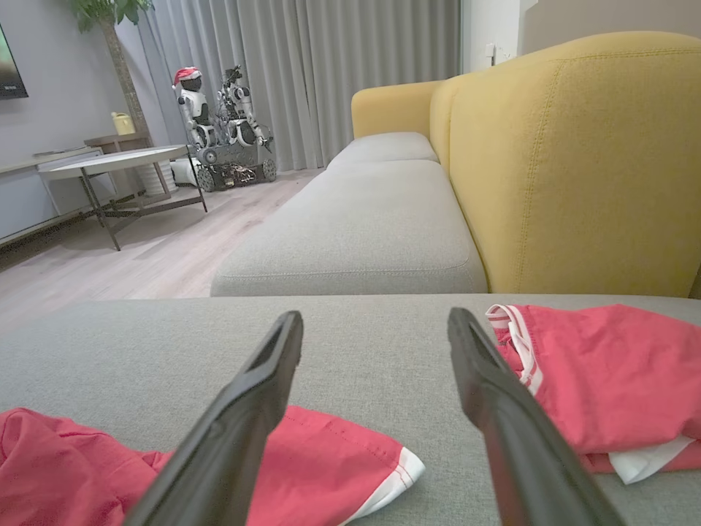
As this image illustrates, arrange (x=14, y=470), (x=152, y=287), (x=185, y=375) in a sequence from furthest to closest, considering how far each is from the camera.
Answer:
(x=152, y=287) → (x=185, y=375) → (x=14, y=470)

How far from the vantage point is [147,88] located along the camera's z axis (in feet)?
11.68

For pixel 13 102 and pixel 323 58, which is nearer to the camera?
pixel 13 102

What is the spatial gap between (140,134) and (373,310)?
324.8 centimetres

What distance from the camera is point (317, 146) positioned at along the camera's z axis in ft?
12.50

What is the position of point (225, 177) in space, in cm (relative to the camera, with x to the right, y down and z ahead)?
(-111.1, -75.8, 333.3)

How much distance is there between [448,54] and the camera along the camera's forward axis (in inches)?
131.09

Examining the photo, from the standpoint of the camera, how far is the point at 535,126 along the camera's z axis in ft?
1.68

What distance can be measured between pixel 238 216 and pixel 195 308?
6.591ft

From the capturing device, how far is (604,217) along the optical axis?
1.669 feet

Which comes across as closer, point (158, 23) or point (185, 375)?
point (185, 375)

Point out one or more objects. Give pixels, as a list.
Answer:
- plant (106, 11)

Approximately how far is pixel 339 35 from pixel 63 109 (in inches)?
90.52

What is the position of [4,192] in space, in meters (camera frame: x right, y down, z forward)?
(-1.899, -0.387, 2.036)

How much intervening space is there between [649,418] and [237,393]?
290 mm

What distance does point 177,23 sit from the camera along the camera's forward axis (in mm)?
3501

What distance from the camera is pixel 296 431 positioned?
260 mm

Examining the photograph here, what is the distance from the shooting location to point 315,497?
22.3 cm
